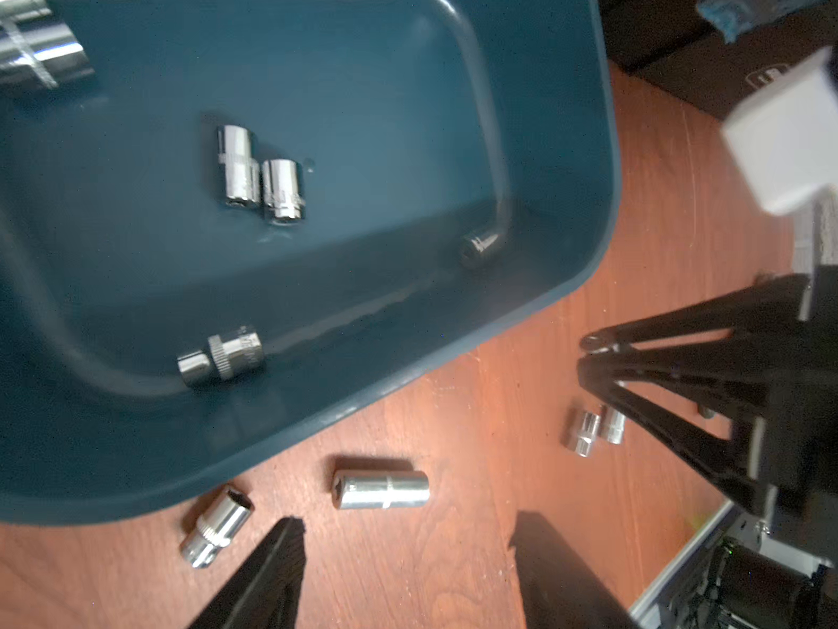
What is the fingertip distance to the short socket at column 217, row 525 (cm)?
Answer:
9.3 centimetres from the fingertips.
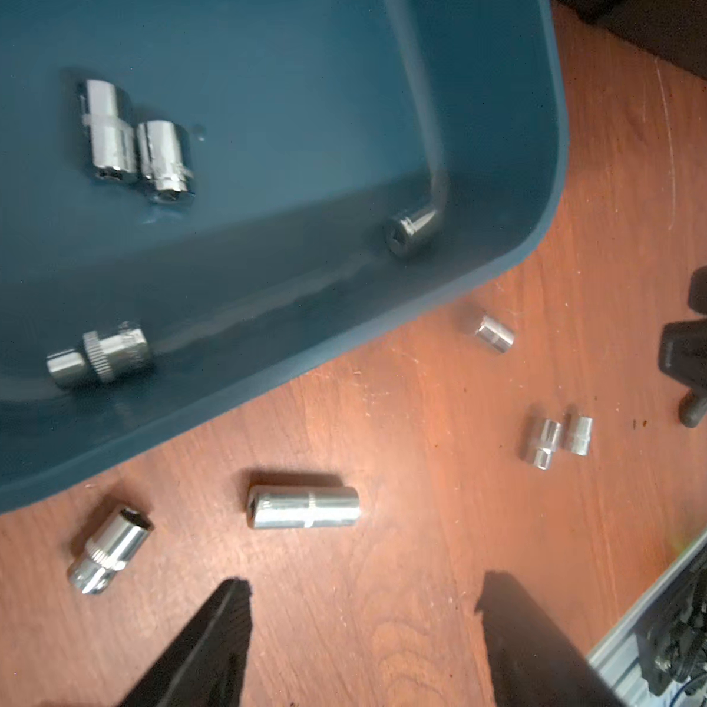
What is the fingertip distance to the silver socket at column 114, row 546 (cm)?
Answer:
10.0 centimetres from the fingertips.
